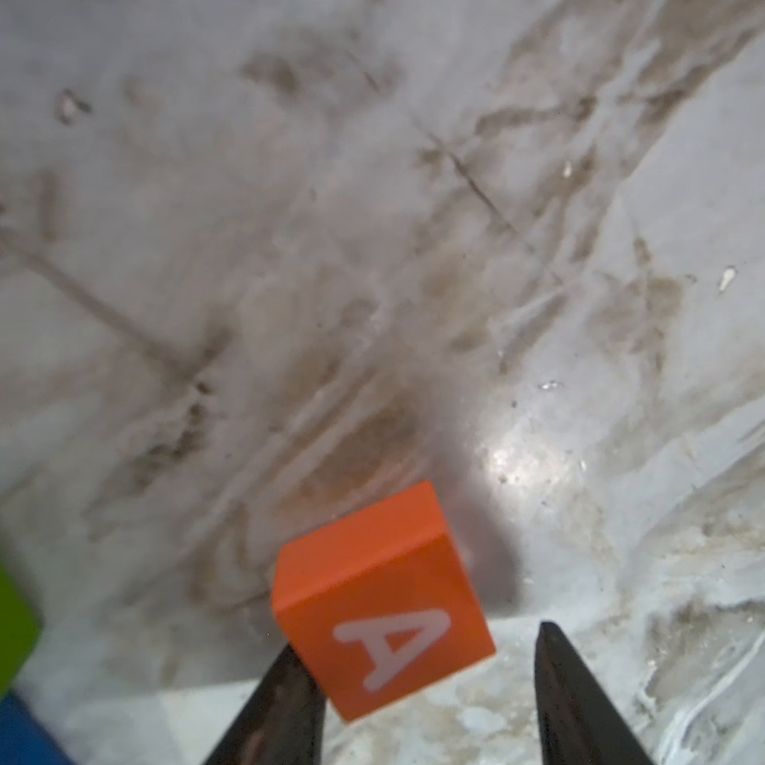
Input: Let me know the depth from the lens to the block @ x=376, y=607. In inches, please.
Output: 3.0
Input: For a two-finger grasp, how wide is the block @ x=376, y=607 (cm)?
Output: 3.0
